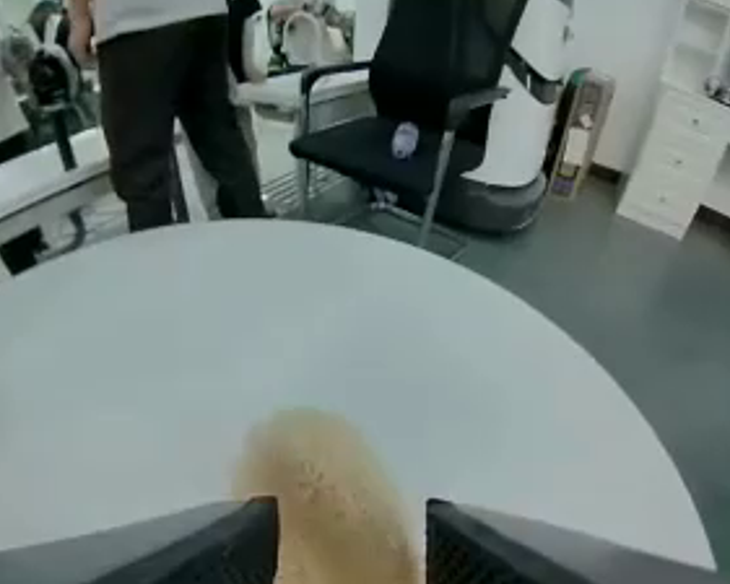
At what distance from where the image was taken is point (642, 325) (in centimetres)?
130.0

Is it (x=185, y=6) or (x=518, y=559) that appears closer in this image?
(x=518, y=559)

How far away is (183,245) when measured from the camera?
11.11 inches

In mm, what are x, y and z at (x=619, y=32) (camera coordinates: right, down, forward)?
(1466, -1490, 1808)

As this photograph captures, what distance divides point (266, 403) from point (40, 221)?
1107 mm

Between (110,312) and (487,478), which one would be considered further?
(110,312)

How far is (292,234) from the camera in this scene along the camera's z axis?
0.956ft

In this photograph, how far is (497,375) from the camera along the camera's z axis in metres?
0.209

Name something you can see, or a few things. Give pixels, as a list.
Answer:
- sponge (326, 476)

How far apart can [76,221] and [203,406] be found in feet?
4.131

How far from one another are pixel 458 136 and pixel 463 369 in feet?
4.033

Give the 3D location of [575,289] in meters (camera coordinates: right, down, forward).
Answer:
(0.818, -0.013, 1.431)

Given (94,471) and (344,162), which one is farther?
(344,162)

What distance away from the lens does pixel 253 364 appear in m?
0.211

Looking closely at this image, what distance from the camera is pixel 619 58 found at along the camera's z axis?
1.887 meters

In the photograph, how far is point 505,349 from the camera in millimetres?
221

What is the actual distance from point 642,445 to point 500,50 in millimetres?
1225

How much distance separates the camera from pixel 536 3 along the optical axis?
1083mm
